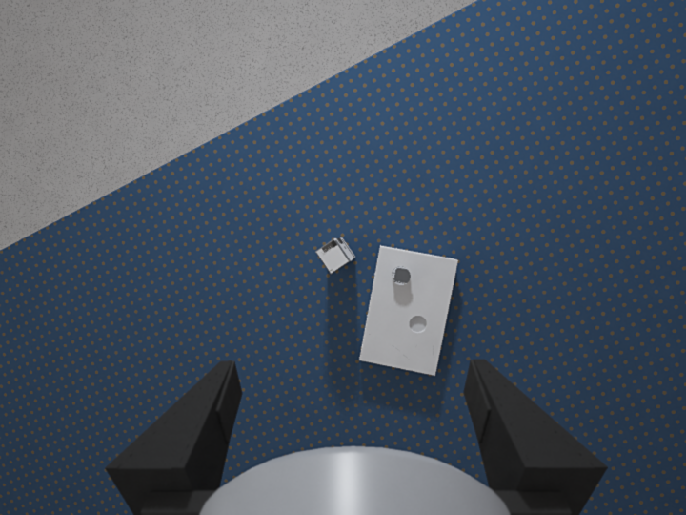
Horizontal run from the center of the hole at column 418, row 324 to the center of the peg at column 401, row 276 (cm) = 4.7
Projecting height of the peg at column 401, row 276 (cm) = 1.1
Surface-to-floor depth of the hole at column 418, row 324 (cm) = 0.5
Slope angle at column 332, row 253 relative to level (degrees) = 0
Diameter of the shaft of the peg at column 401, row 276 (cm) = 1.6
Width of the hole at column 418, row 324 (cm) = 1.6
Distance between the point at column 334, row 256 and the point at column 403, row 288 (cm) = 7.9
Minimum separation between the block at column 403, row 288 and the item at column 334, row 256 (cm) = 2.2
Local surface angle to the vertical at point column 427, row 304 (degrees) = 90
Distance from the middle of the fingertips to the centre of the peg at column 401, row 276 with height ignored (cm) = 3.2
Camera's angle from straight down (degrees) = 6
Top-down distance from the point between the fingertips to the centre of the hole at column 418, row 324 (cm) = 5.3
